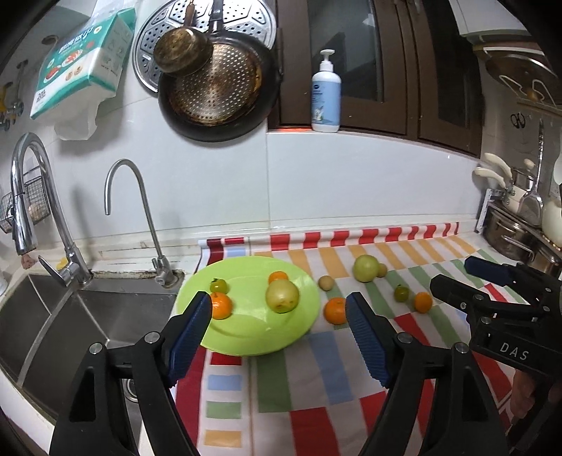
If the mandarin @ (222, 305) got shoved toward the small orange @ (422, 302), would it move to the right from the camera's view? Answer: yes
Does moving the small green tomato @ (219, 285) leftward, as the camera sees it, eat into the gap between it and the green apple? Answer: no
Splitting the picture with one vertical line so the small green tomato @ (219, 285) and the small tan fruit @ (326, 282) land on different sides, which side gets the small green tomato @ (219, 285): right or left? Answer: left
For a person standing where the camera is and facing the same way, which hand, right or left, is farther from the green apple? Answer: left
